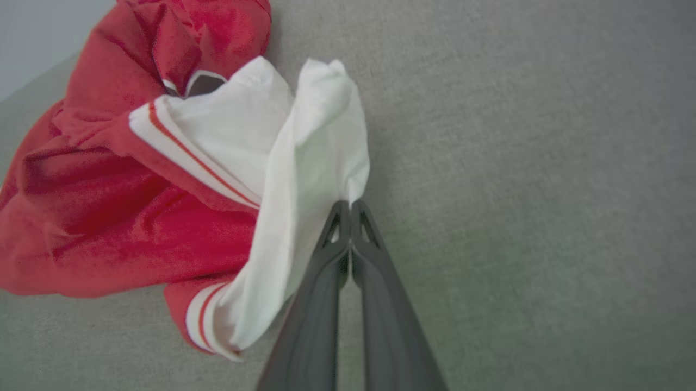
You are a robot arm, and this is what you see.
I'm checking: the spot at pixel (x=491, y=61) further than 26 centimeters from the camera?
no
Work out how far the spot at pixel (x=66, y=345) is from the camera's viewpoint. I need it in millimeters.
~168 millimeters
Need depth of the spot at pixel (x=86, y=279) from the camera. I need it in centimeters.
~14.7 centimeters
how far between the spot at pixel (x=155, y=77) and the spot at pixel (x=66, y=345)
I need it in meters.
~0.194 meters
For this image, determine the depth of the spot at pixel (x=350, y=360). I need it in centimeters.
~12.7 centimeters
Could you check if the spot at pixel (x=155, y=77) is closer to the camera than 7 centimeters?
no
